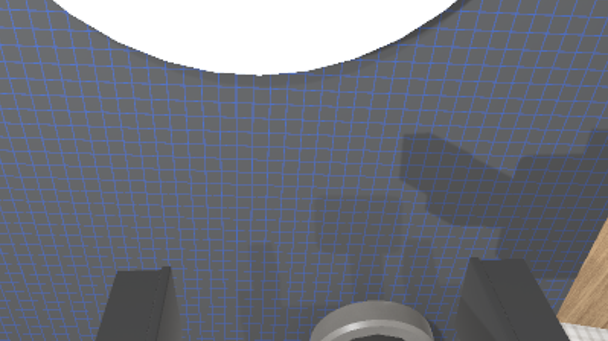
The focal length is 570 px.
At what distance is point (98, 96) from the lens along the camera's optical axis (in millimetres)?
295

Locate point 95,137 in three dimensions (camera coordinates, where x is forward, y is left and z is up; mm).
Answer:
(309, 114, 18)

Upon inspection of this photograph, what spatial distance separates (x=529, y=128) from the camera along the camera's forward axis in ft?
1.04

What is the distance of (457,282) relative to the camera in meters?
0.38

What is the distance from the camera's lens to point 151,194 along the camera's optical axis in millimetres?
332

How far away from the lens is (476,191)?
1.113ft

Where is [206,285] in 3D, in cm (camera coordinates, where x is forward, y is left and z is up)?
(37.8, 6.6, -7.8)

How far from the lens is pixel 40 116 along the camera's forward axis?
30.1cm

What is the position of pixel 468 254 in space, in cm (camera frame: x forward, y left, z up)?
(36.9, -10.6, -5.5)

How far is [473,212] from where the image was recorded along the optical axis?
34.8 cm

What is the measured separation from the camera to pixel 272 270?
0.37 m

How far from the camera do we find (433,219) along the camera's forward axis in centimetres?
35.1
